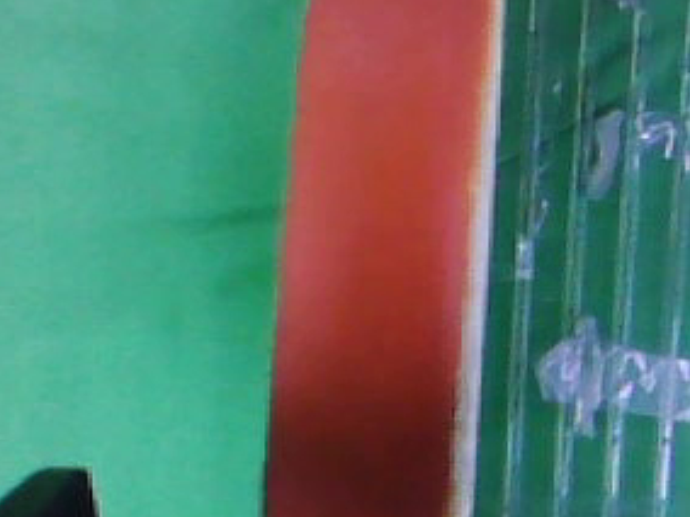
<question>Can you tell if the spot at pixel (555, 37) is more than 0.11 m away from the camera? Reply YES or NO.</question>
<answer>YES</answer>
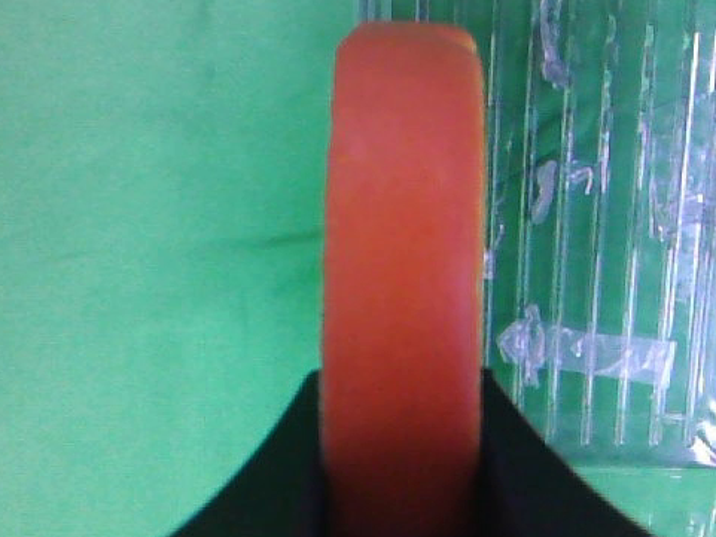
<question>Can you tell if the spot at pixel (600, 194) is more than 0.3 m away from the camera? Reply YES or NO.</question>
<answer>NO</answer>
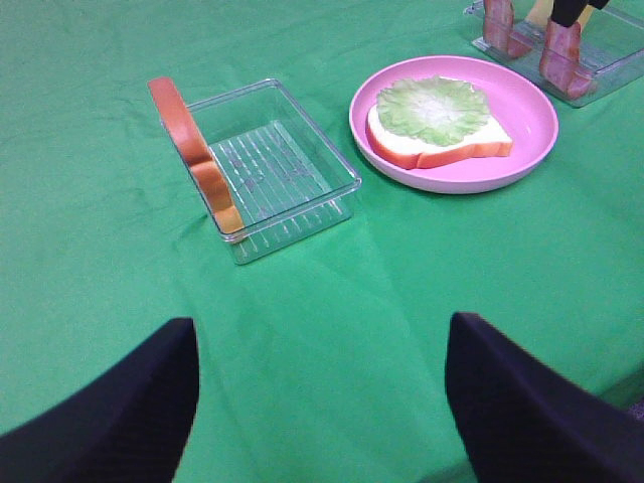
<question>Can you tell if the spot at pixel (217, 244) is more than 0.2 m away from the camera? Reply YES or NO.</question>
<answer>YES</answer>
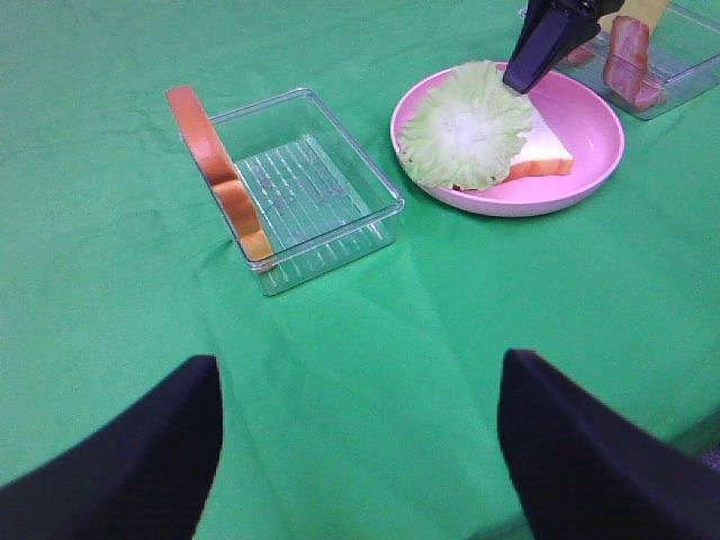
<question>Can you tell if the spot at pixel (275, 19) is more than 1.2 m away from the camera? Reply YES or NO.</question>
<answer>NO</answer>
